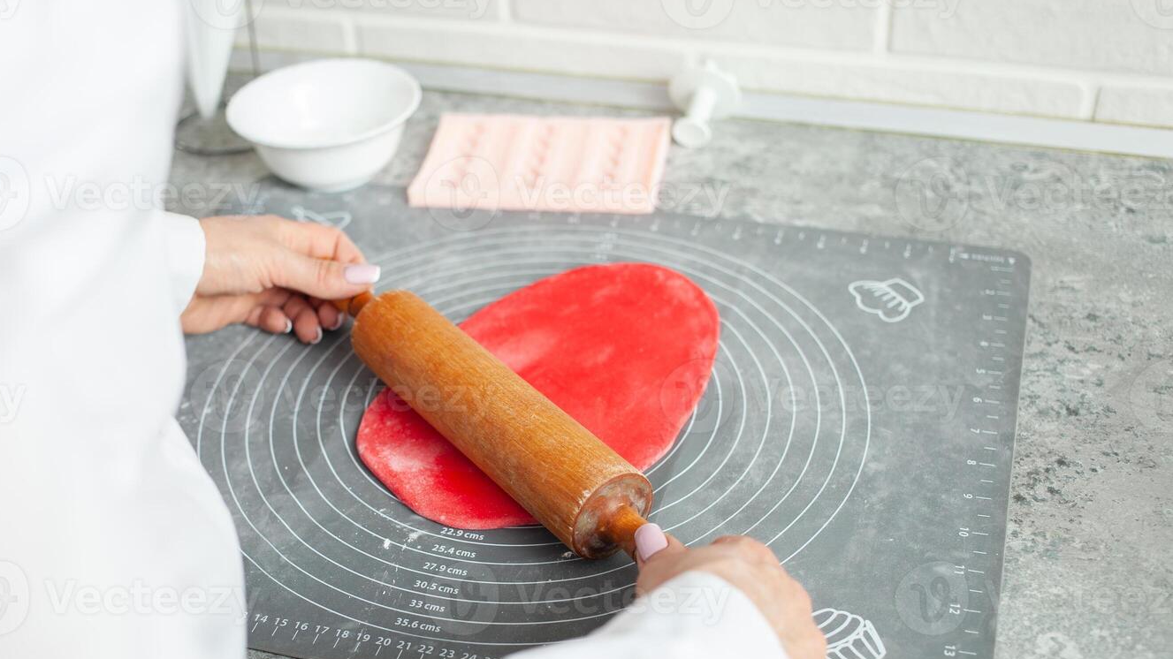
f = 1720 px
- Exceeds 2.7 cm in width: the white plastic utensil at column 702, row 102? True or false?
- true
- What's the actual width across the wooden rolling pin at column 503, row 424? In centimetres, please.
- 4.5 cm
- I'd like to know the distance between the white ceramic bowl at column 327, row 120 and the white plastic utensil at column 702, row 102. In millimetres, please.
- 239 mm
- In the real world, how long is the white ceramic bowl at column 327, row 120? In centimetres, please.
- 11.9 cm
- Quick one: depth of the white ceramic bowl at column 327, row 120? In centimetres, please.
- 110.2 cm
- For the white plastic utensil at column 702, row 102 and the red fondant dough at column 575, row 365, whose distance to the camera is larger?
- the white plastic utensil
